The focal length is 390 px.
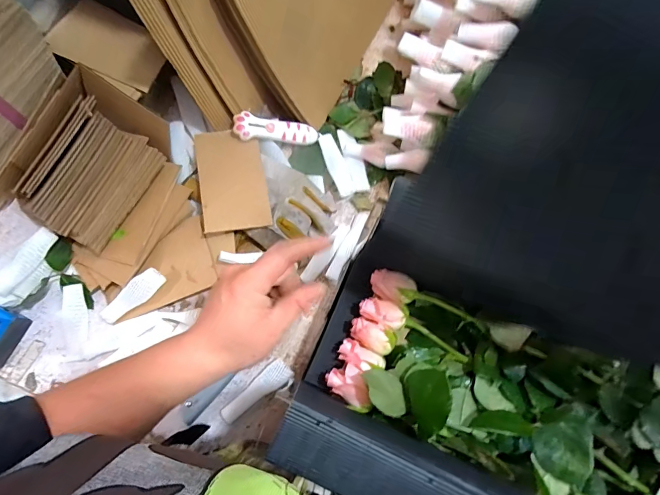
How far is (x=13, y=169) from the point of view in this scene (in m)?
0.415

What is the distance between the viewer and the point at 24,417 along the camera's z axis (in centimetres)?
23.7

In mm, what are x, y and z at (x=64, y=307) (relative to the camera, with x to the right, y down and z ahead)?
(-310, 70, 426)

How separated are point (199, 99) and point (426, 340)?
0.373 m

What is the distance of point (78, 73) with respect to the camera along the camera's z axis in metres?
0.450

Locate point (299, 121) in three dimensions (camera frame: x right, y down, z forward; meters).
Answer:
(-0.042, -0.167, 0.510)

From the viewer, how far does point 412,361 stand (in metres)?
0.368

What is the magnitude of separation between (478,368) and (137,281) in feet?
1.210

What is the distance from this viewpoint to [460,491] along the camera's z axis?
0.846ft

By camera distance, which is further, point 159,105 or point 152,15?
point 159,105

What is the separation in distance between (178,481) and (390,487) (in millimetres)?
165

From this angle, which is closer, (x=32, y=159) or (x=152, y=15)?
(x=152, y=15)

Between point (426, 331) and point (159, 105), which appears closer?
point (426, 331)

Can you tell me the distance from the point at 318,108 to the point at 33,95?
1.154 feet

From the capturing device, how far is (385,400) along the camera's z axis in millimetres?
349

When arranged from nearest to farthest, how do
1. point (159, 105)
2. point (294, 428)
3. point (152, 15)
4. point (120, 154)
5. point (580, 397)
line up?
point (294, 428), point (152, 15), point (580, 397), point (120, 154), point (159, 105)

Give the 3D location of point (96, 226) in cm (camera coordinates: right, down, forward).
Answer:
(-27.3, -2.4, 42.9)

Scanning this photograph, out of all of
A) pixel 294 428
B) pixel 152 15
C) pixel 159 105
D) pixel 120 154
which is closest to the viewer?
pixel 294 428

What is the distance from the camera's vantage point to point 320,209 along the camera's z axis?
0.473 meters

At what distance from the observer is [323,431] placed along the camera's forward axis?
0.861 feet

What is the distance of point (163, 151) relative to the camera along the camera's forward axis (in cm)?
46.5

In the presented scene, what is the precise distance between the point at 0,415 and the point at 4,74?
1.215 ft

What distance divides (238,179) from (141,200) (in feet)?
0.390
